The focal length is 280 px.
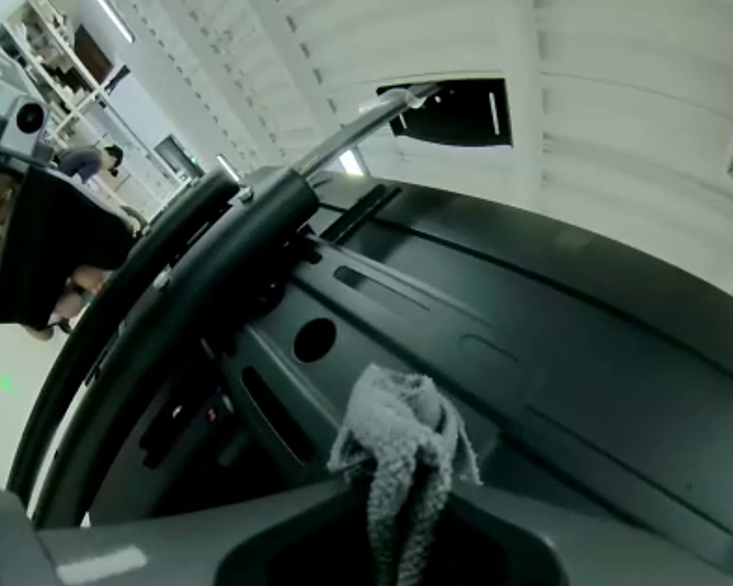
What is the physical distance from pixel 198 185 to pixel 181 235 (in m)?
0.071

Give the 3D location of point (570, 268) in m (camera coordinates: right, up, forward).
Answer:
(0.196, 0.029, 0.234)

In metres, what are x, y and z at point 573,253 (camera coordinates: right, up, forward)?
(0.212, 0.046, 0.248)

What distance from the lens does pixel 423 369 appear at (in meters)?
0.134

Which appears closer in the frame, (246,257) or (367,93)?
(246,257)

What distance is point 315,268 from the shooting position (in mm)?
206

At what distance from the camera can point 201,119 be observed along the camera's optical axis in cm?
403.7

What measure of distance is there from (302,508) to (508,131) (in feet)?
1.623

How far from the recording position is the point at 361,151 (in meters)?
2.532

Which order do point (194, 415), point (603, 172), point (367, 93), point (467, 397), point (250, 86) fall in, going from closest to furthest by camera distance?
point (467, 397)
point (194, 415)
point (603, 172)
point (367, 93)
point (250, 86)

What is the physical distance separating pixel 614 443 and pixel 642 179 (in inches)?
61.36

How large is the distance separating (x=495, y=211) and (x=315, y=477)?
346 mm

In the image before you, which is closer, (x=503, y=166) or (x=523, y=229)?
(x=523, y=229)

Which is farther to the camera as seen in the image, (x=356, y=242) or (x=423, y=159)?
(x=423, y=159)

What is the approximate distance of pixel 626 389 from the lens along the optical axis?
14.5 centimetres

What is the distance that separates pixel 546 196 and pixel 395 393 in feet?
6.095

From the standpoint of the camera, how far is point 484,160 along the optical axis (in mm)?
1663

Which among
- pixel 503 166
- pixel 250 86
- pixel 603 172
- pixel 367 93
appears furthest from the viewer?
pixel 250 86

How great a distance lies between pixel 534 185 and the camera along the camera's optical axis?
4.712 feet

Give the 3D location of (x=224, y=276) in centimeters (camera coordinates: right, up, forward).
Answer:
(-10.3, 1.4, 19.8)

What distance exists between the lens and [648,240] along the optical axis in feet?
3.620

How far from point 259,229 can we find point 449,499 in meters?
0.204

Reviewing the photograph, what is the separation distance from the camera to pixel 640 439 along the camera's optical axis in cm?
12.0
